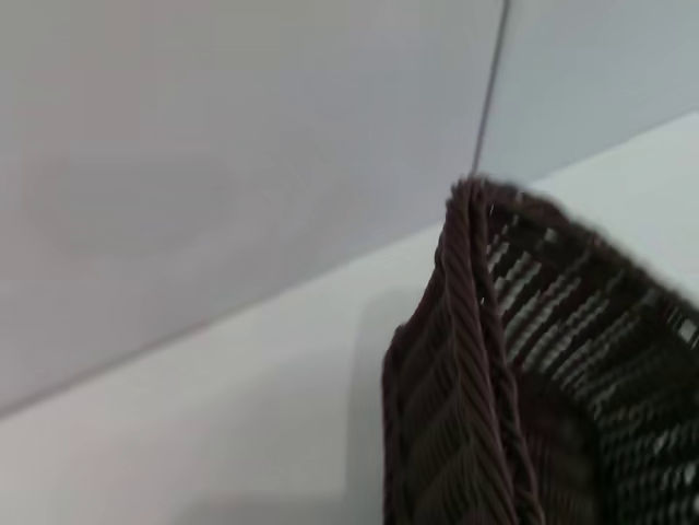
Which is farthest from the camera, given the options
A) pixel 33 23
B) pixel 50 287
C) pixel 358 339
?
pixel 358 339

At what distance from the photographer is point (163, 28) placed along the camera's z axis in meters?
0.289

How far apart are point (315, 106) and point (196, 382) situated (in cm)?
19.6

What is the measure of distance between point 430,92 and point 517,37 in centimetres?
6.7

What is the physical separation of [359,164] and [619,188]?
245mm

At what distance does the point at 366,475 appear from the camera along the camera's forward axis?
394 mm

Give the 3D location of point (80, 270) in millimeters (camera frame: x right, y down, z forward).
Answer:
(-140, 3, 359)

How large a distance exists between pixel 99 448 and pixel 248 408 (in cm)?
9.2

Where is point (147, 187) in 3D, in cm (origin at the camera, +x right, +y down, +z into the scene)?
(-10.0, -4.0, 34.3)

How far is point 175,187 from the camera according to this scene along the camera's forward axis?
35.1 centimetres

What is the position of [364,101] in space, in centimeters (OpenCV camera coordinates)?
(1.2, -9.2, 37.4)

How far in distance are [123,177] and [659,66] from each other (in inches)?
16.46

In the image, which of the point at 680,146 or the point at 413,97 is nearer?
the point at 413,97

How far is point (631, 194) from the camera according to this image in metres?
0.530

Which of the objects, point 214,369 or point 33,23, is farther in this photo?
point 214,369

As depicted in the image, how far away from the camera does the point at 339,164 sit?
0.398 m

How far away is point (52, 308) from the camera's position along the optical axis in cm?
36.8

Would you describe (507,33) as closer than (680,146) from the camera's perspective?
Yes

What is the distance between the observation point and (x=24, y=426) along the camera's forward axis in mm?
412

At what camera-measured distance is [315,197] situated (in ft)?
1.339

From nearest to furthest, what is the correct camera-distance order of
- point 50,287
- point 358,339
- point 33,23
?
point 33,23 → point 50,287 → point 358,339

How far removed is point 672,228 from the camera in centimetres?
50.6
